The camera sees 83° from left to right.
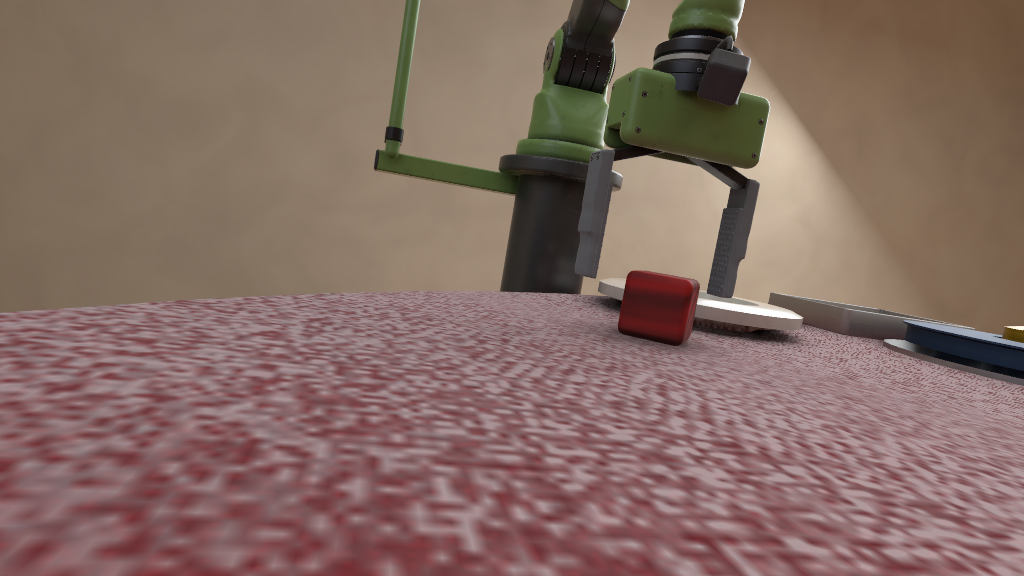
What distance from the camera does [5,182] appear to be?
7.114 feet

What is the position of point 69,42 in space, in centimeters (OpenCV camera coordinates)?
(-165.1, -91.6, 215.4)

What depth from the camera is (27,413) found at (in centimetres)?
14.5

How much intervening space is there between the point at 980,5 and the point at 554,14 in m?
2.336

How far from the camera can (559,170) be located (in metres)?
0.709

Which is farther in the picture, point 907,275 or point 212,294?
point 907,275

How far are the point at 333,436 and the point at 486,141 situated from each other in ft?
8.150

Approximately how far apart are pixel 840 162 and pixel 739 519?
332.5cm

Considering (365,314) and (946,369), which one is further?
(946,369)

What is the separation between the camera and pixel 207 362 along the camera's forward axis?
20.9 centimetres

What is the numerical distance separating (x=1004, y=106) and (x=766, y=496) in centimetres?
409.6

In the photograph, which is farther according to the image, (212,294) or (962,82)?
(962,82)

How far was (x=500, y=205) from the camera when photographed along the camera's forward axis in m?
2.600

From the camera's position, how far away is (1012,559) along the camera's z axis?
6.09 inches

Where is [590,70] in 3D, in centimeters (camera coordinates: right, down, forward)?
(10.1, -28.0, 74.4)

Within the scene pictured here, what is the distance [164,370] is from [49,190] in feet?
8.631

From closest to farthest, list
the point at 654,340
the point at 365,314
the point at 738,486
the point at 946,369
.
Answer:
the point at 738,486 → the point at 365,314 → the point at 654,340 → the point at 946,369

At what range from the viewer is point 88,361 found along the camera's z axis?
189 mm

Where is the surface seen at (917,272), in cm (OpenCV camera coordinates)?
(222.3, -8.5, 316.7)

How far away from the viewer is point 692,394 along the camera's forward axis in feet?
0.929

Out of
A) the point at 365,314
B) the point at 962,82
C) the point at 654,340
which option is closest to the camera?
the point at 365,314

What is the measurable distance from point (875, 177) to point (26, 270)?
3889 millimetres

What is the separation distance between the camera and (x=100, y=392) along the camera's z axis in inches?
6.52
